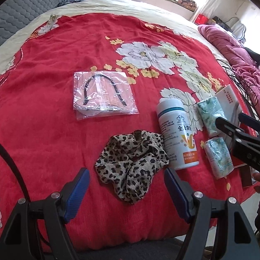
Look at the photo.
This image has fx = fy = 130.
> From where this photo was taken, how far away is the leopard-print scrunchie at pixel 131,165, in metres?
0.157m
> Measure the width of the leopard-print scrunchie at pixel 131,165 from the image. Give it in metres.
0.076m
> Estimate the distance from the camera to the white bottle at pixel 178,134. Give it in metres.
0.169m
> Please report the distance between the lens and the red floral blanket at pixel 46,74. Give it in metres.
0.191m
